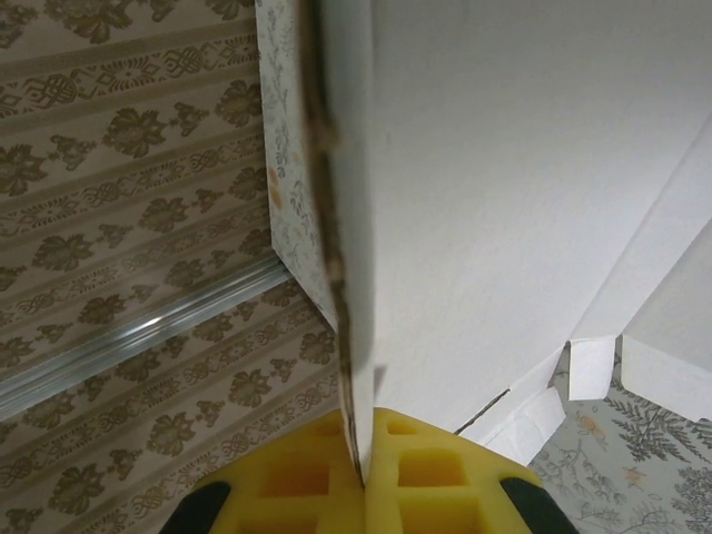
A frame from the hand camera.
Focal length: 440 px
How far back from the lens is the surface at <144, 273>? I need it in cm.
67.9 centimeters from the camera.

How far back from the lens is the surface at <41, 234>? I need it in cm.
53.0 centimeters from the camera.

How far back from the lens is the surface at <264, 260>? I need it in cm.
83.4 centimeters from the camera.

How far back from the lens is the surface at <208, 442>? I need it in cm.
66.8 centimeters from the camera.

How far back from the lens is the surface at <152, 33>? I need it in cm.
44.6 centimeters from the camera.

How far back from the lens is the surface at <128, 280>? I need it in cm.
66.9 centimeters from the camera.

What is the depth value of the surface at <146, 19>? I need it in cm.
About 43.3 centimeters from the camera.

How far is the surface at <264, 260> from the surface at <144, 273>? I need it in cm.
Best guess: 22.1 centimeters.

